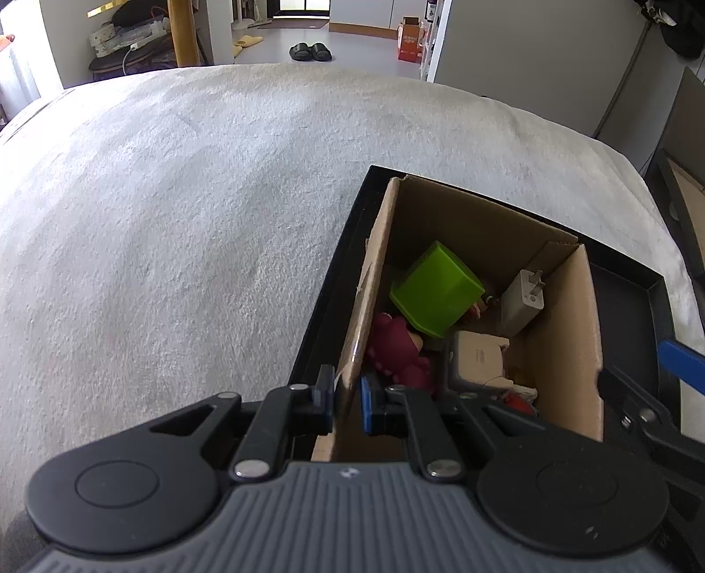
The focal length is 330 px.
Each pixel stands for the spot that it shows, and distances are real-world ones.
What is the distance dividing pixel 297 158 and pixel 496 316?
0.276m

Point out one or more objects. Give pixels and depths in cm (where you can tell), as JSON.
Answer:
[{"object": "beige-lilac toy", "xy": [478, 357], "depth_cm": 19.2}, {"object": "cardboard box", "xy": [569, 340], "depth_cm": 18.3}, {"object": "white bed cover", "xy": [176, 212], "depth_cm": 30.2}, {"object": "white charger", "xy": [522, 300], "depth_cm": 21.2}, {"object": "green block", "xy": [434, 289], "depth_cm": 20.0}, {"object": "black tray", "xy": [635, 300]}]

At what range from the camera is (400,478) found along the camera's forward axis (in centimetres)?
5.8

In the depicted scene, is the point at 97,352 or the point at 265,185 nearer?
the point at 97,352

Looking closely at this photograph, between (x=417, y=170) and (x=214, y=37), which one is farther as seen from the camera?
(x=214, y=37)

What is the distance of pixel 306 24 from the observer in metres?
1.961

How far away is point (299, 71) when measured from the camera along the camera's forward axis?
50.7 centimetres

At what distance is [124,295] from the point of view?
0.250 meters

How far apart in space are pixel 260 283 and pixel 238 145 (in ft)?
0.726

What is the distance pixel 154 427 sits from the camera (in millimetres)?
71

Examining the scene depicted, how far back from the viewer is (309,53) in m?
1.487

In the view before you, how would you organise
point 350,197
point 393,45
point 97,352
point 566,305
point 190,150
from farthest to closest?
point 393,45, point 190,150, point 350,197, point 97,352, point 566,305

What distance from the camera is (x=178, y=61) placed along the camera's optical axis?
0.702m

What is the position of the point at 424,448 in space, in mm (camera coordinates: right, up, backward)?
(17, -35, -68)

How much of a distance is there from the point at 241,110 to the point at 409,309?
0.418 meters

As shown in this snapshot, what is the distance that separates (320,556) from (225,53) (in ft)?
6.202

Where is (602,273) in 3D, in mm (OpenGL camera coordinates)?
(298, 26, -300)

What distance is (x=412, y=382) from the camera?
20.0cm
